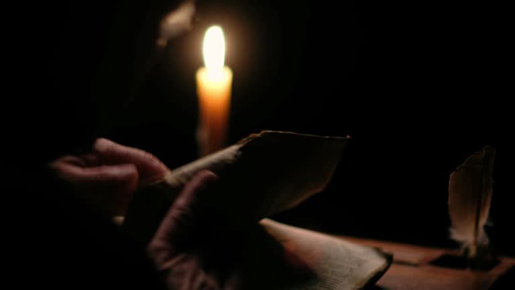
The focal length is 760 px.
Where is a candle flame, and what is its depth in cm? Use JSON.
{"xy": [214, 50], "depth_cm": 50.0}
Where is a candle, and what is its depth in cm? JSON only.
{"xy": [214, 93], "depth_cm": 49.1}
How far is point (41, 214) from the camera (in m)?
0.315
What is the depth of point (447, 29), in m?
0.555
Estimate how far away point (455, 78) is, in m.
0.558
